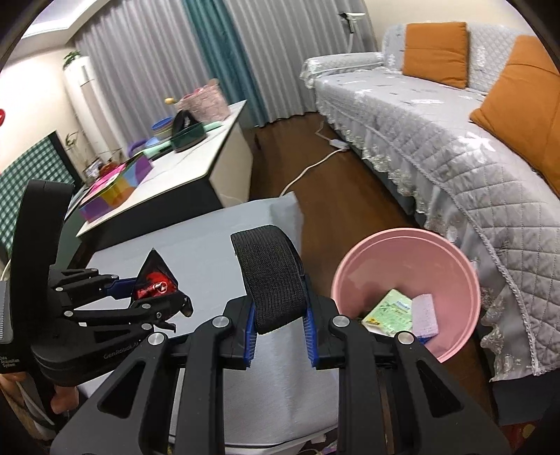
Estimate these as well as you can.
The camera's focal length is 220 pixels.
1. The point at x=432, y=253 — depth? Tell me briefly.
Roughly 0.33 meters.
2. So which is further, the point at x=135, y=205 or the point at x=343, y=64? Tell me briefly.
The point at x=343, y=64 sits farther back.
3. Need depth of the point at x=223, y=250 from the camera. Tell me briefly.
Its depth is about 0.39 meters.
